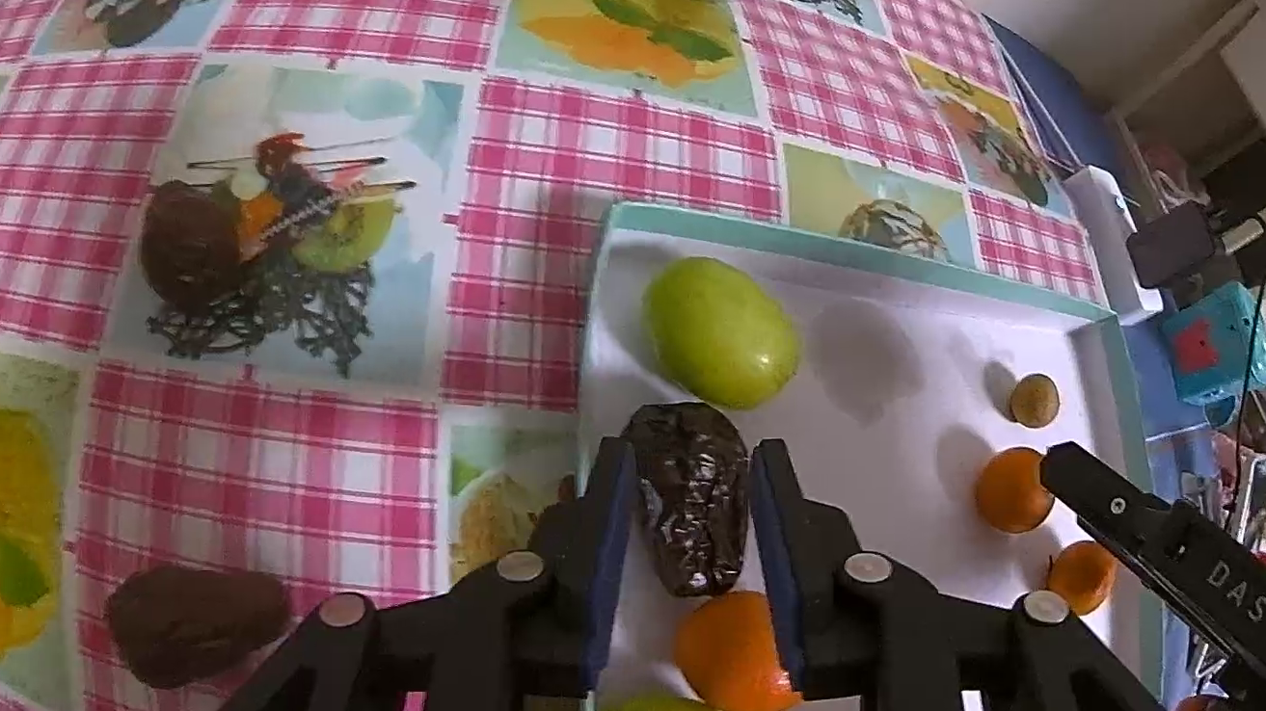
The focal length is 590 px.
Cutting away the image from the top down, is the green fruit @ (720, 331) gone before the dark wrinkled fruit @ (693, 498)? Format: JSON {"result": "yes"}
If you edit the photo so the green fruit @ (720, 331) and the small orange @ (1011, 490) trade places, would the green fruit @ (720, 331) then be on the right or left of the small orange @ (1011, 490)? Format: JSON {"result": "right"}
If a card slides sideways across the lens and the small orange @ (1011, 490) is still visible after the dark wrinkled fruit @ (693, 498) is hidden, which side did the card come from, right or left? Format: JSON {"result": "left"}
